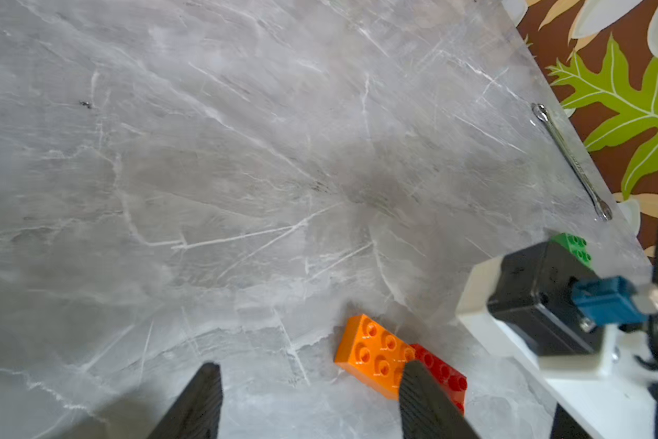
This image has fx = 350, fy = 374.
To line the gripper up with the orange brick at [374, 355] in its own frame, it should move 4.2 centimeters right and 11.3 centimeters down.
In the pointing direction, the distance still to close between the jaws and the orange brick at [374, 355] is 9.7 centimeters.
